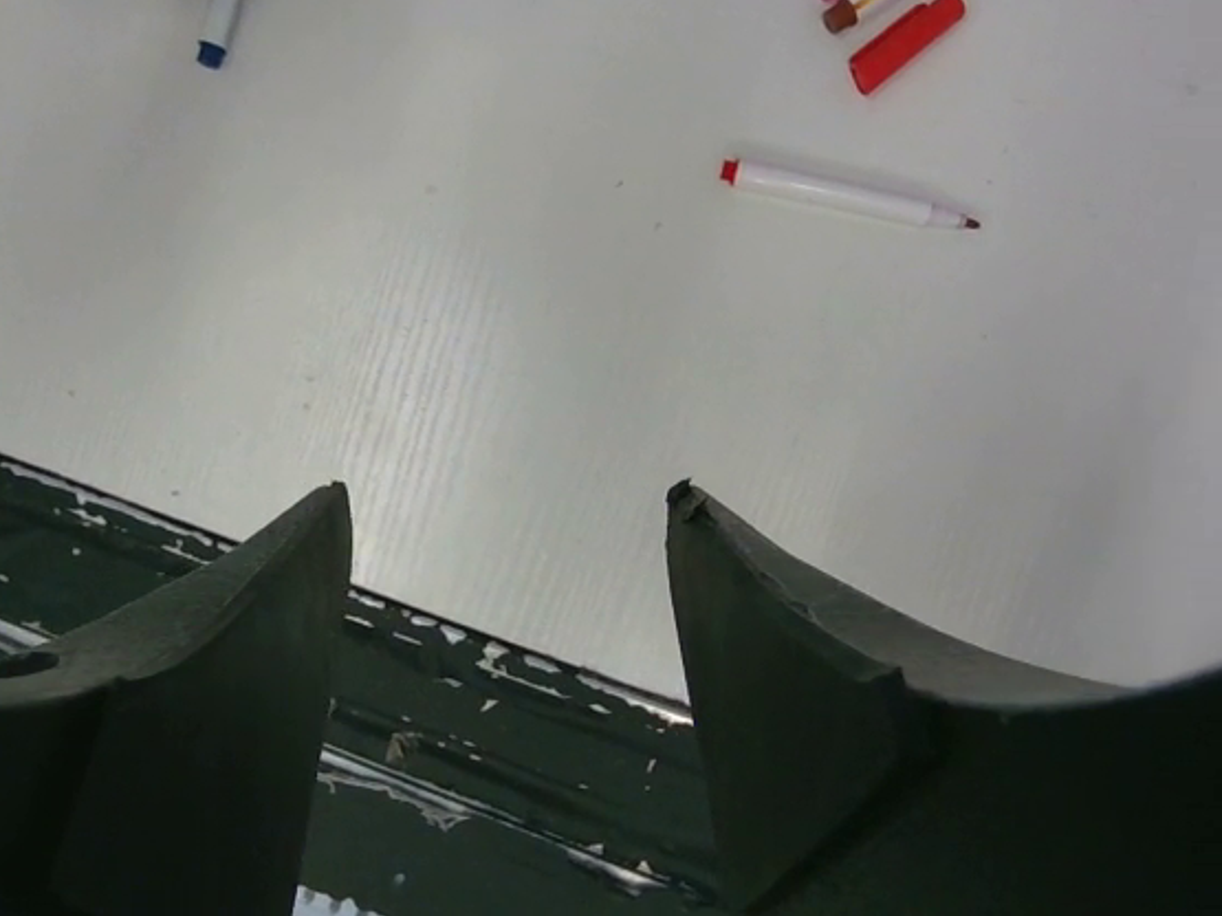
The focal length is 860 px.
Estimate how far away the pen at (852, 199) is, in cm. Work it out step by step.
Actual size ~ 8.7 cm
Edge pixels: (723, 170), (974, 228)
Apparent size = sqrt((974 - 723)**2 + (228 - 170)**2) = 258 px
Distance from the camera = focal length * actual size / apparent size = 860 * 8.7 / 258 = 29.0 cm
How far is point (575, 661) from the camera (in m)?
0.31
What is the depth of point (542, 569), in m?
0.32
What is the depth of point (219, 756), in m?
0.08
